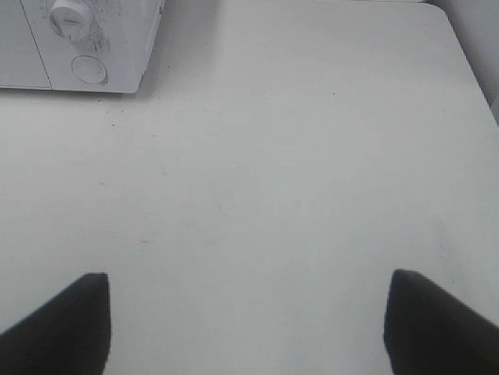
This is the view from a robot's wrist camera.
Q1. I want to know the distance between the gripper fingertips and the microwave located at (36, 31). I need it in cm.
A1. roughly 43.7 centimeters

